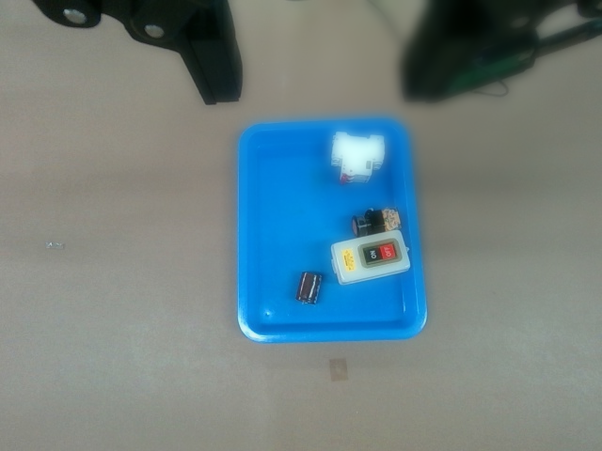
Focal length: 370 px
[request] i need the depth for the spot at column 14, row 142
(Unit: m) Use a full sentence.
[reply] Measured from the camera, the spot at column 14, row 142 is 0.616 meters away.
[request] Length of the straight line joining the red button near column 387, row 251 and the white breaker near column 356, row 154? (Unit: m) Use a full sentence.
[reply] The 3D distance between the red button near column 387, row 251 and the white breaker near column 356, row 154 comes to 0.154 meters.
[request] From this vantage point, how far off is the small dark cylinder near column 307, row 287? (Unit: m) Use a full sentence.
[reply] The camera is separated from the small dark cylinder near column 307, row 287 by 0.520 meters.
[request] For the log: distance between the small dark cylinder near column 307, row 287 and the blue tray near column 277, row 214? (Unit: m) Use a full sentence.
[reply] Taking depth into account, the small dark cylinder near column 307, row 287 and the blue tray near column 277, row 214 are 0.126 meters apart.
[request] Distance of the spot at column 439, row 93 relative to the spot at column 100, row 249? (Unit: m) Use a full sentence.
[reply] Measured in 3D, the distance from the spot at column 100, row 249 to the spot at column 439, row 93 is 0.563 meters.
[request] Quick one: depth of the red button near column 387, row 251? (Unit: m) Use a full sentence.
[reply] Looking through the camera, the red button near column 387, row 251 is about 0.495 meters away.
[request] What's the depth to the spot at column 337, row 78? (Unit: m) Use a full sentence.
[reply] The z-distance from the camera to the spot at column 337, row 78 is 0.621 meters.
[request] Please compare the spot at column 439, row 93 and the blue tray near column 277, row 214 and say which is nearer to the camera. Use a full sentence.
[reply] Weighing the spot at column 439, row 93 against the blue tray near column 277, row 214 for camera distance, the nearer is the spot at column 439, row 93.
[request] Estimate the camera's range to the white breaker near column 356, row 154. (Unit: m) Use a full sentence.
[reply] The white breaker near column 356, row 154 is at a depth of 0.547 meters.
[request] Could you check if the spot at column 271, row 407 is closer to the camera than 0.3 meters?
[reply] no
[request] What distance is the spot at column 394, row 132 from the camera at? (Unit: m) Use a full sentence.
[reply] The picture puts the spot at column 394, row 132 at a depth of 0.561 meters.
